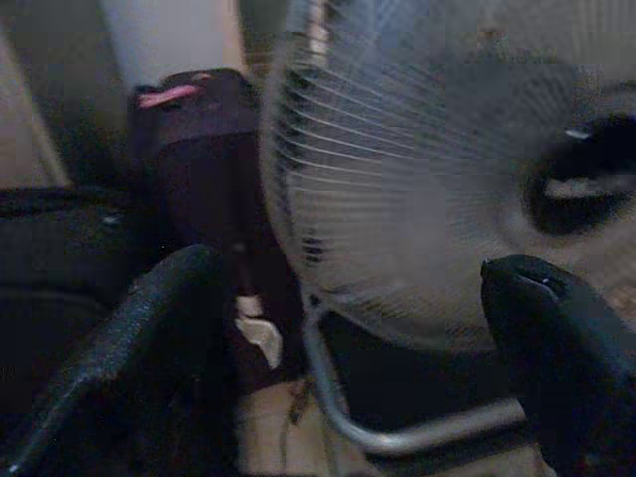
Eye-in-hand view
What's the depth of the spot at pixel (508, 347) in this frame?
The camera is 8.5 cm from the spot at pixel (508, 347).
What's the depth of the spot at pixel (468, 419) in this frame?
The camera is 40.0 cm from the spot at pixel (468, 419).
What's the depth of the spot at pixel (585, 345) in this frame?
The camera is 6.5 cm from the spot at pixel (585, 345).
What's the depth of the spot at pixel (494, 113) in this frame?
The camera is 25.6 cm from the spot at pixel (494, 113).
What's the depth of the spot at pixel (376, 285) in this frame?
The camera is 33.8 cm from the spot at pixel (376, 285).
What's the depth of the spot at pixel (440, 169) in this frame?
The camera is 27.6 cm from the spot at pixel (440, 169).
